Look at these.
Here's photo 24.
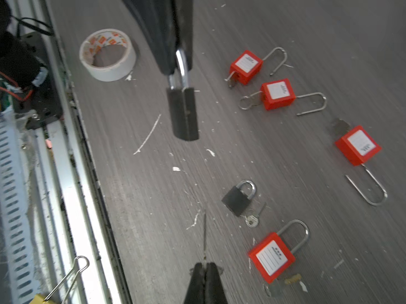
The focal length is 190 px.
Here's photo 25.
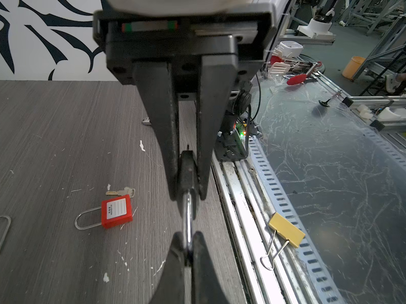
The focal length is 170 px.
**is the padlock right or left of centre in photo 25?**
Left.

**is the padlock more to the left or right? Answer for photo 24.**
Right.

